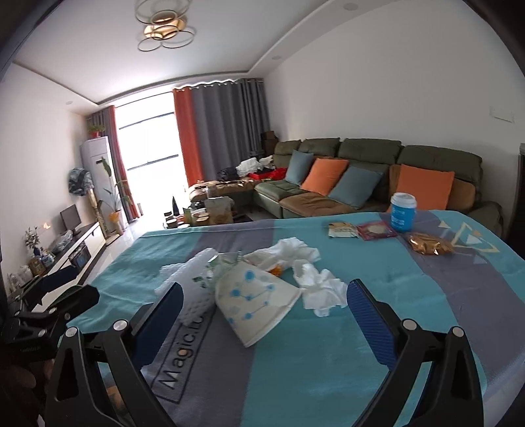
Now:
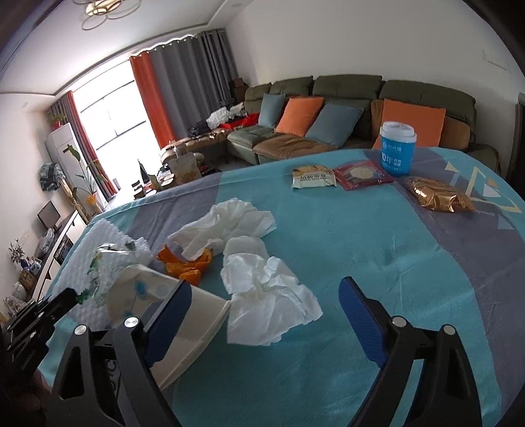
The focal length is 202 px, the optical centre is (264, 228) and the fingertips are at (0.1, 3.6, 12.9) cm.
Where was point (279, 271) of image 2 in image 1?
[328, 277]
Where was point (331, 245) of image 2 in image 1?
[354, 271]
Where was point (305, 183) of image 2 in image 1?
[338, 234]
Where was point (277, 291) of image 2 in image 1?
[325, 290]
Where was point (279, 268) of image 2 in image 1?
[328, 276]
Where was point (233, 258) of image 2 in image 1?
[304, 266]
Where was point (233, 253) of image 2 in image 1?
[303, 264]
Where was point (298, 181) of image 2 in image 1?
[333, 232]
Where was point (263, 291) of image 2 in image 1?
[318, 287]
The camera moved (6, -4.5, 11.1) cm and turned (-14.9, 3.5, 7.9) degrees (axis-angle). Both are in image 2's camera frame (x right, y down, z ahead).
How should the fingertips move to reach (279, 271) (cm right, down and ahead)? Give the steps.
Same point in image 1: (328, 277)
Lens distortion: small
Corrected for the turn = (328, 277) rotated by (14.9, -3.5, -7.9) degrees = (316, 215)
Parallax in y = 215 − 271 = -56 px
Pixels from centre = 215 − 228 = -13 px
Depth = (focal length × move down − pixels from centre × move ahead) / parallax = (202 × (-4.5) − (-13) × 11.1) / (-56) = (-909 − (-144.3)) / (-56) = -764.7 / (-56) = 13.7 cm
Right of the camera = (x − centre x) × depth / focal length = (279 − 264) × 13.7 / 202 = 1.0 cm
Down from the camera = (y − centre y) × depth / focal length = (271 − 228) × 13.7 / 202 = 2.9 cm
Offset = (right, down, depth) − fingertips = (1.0, 2.9, 13.7) − (0.1, 3.6, 12.9) = (0.9, -0.7, 0.8) cm
Between the fingers? maybe
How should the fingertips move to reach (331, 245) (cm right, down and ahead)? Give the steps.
Same point in image 1: (354, 271)
Lens distortion: too large to triangulate
Estimated depth ≈ 18.7 cm
Right of the camera ≈ 6.5 cm
Down from the camera ≈ 1.7 cm
Offset = (right, down, depth) − fingertips = (6.5, 1.7, 18.7) − (0.1, 3.6, 12.9) = (6.4, -1.9, 5.8) cm
Between the fingers? no
